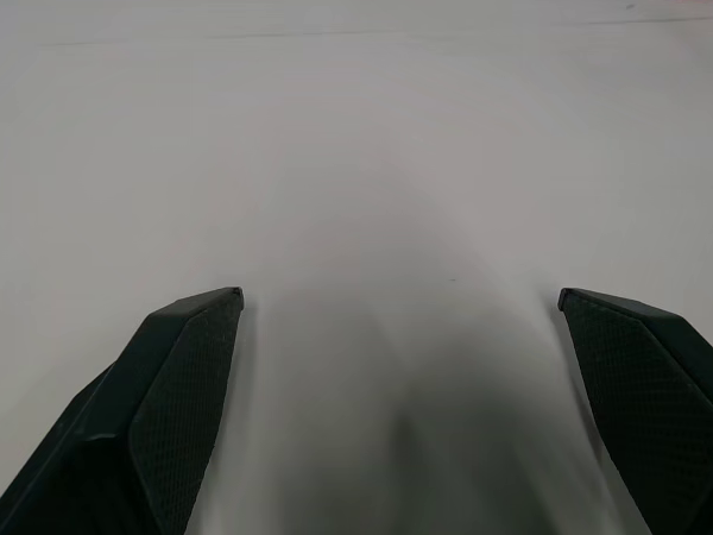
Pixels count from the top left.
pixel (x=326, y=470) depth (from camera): 9 cm
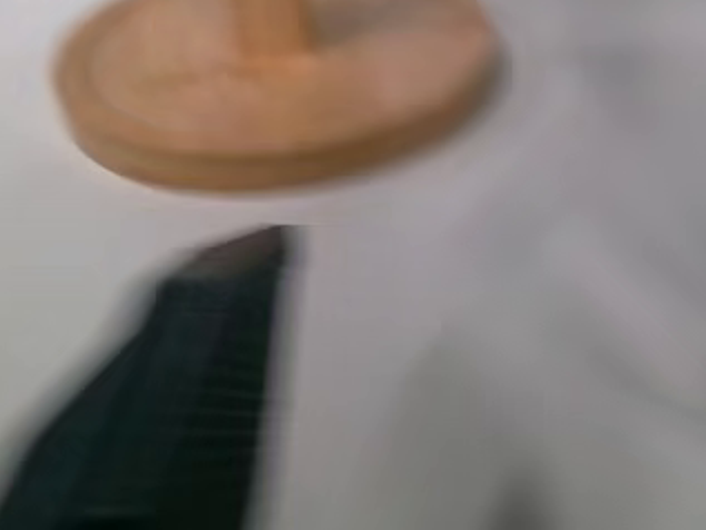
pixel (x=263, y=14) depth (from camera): 25 cm
